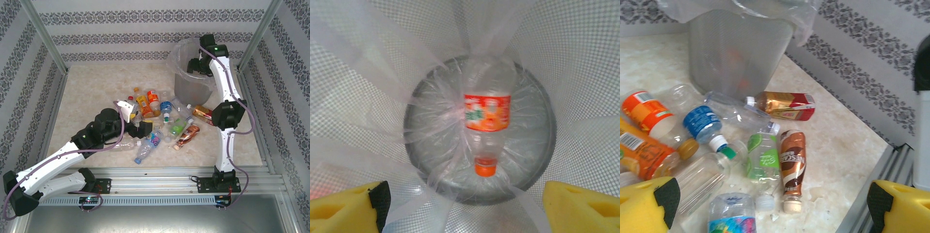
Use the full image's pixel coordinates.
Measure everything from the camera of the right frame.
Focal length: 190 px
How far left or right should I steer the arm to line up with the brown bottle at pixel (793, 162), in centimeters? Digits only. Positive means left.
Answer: -3.9
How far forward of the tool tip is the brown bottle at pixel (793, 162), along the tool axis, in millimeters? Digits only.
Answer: 229
